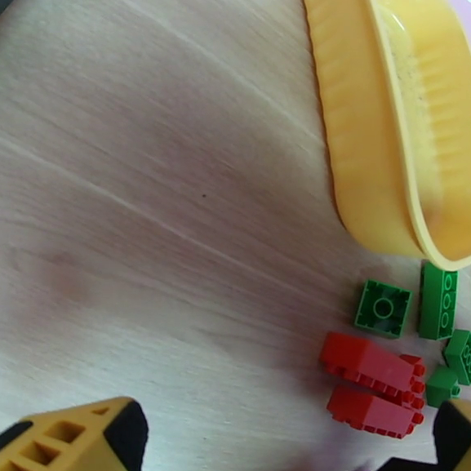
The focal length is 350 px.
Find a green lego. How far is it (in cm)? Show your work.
Position in the image: (383, 307)
Opposite edges: (376, 333), (390, 285)
Size in the image = √((390 − 376)² + (333 − 285)²) = 50 px
True size ≈ 3.2 cm
Depth = focal length × true size / size in the image = 350 × 3.2 / 50 = 22.4 cm
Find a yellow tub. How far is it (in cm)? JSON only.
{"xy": [376, 52], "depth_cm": 14.7}
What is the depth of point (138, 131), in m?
0.136
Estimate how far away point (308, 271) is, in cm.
19.7
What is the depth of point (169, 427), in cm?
14.4
